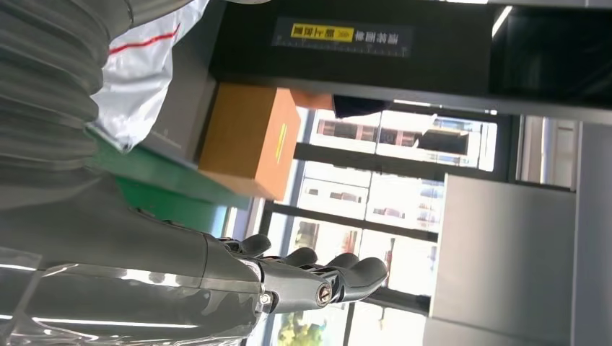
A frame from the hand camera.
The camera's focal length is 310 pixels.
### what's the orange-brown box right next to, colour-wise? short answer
A green surface

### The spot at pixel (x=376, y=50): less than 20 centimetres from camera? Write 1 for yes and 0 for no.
0

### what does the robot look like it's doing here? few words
Reaching out with an open hand

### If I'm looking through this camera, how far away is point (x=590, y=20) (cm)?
34.9 centimetres

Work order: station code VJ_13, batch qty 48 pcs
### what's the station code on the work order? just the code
VJ_13

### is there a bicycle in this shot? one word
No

